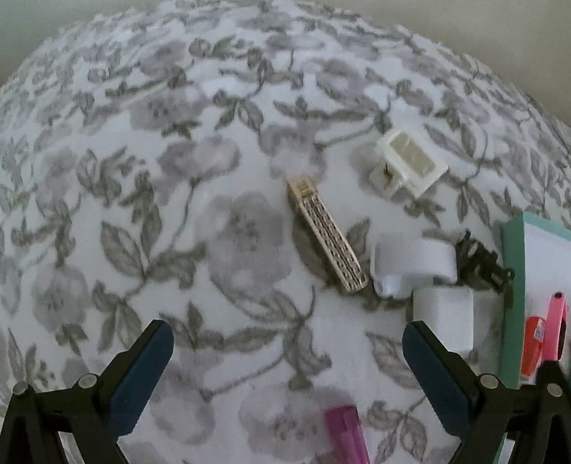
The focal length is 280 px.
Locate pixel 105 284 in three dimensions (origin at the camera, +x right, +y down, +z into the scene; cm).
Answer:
(-13.0, 3.7, 16.6)

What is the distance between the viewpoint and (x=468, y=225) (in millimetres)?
190

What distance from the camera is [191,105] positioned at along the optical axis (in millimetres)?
220

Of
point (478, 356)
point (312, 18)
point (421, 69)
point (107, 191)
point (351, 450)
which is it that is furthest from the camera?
point (312, 18)

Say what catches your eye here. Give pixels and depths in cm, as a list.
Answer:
- magenta tube (350,452): 12.7 cm
- beige perforated strip (325,235): 16.3 cm
- white holder (415,266): 13.1 cm
- white block (444,317): 14.0 cm
- floral cloth (108,206): 18.7 cm
- white clip (408,163): 18.4 cm

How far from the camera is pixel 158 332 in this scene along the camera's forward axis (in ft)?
0.297

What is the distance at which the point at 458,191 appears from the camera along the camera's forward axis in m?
0.200

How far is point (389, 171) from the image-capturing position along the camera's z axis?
18.3 centimetres

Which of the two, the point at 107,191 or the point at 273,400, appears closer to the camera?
the point at 273,400

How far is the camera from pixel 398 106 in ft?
0.744

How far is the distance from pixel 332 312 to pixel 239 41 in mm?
300

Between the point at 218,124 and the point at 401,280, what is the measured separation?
184mm

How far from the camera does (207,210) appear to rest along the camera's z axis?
0.614ft

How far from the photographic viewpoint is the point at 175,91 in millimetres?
220

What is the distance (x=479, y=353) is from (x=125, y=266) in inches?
10.63

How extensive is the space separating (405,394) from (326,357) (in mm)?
63

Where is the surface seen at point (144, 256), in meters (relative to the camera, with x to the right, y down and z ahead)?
(-0.098, 0.016, 0.174)

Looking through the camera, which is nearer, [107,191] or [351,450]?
[351,450]
